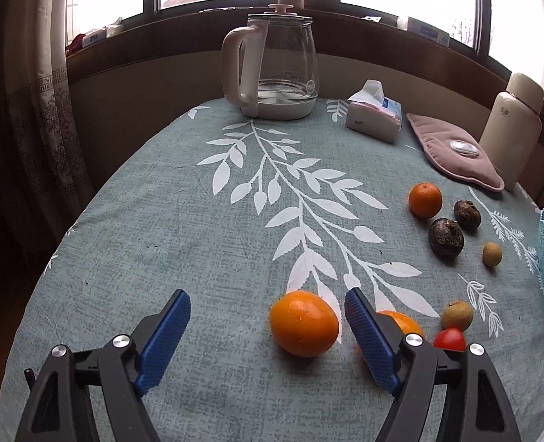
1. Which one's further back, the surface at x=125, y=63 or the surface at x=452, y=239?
the surface at x=125, y=63
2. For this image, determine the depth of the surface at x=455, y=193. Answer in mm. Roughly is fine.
around 264 mm
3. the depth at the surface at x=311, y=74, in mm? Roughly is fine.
around 367 mm
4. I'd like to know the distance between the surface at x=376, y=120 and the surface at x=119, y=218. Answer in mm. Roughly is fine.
around 382 mm
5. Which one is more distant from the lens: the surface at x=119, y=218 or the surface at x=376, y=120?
the surface at x=376, y=120
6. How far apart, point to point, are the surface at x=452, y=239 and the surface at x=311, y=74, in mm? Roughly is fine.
around 348 mm
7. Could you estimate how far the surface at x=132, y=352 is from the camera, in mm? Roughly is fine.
around 63 mm
